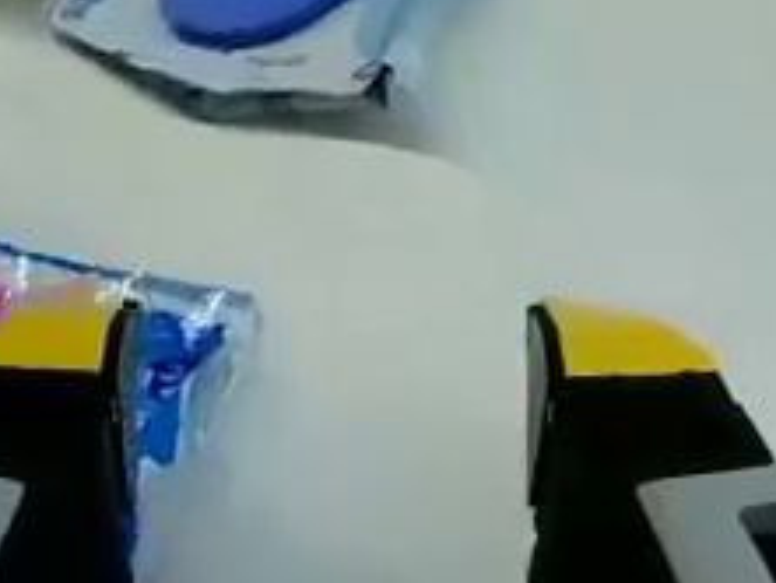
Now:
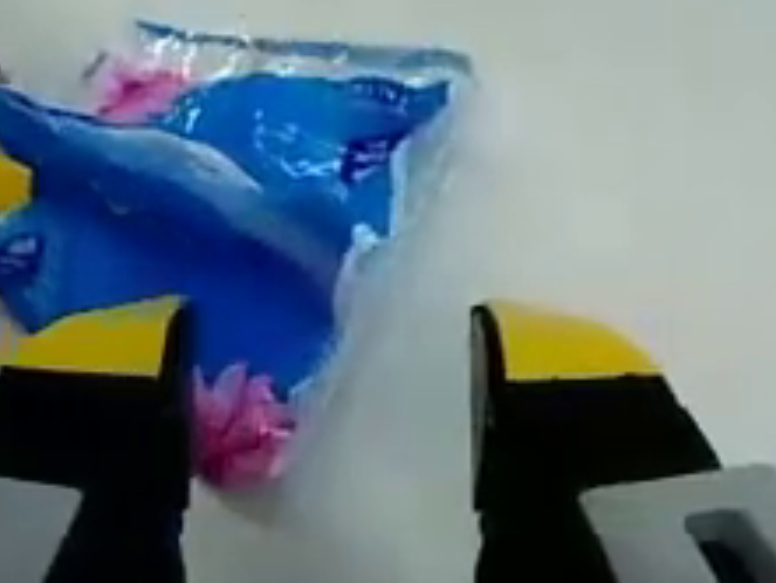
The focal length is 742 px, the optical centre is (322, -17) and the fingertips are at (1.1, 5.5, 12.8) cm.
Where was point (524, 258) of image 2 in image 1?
[304, 468]
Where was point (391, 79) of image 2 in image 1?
[183, 315]
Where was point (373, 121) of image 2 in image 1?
[173, 348]
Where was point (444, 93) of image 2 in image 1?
[221, 333]
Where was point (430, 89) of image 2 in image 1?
[211, 329]
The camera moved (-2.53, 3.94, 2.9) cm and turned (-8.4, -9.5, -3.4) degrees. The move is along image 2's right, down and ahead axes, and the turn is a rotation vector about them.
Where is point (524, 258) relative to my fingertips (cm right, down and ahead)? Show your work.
Same point in image 1: (304, 468)
Lens distortion: too large to triangulate
Depth ≈ 13.8 cm
Right of the camera ≈ 4.1 cm
Down from the camera ≈ 5.5 cm
From the fingertips = (right, down, depth) − fingertips = (4.1, 5.5, 13.8) − (1.1, 5.5, 12.8) = (3.0, 0.0, 1.0) cm
Between the fingers? maybe
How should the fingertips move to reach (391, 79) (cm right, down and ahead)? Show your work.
Same point in image 1: (183, 315)
Lens distortion: too large to triangulate
Depth ≈ 17.6 cm
Right of the camera = (x − centre x) × depth ÷ focal length = (391 − 322) × 17.6 ÷ 742 = 1.6 cm
Down from the camera = (y − centre y) × depth ÷ focal length = (79 − (-17)) × 17.6 ÷ 742 = 2.3 cm
From the fingertips = (right, down, depth) − fingertips = (1.6, 2.3, 17.6) − (1.1, 5.5, 12.8) = (0.5, -3.2, 4.8) cm
Between the fingers? no
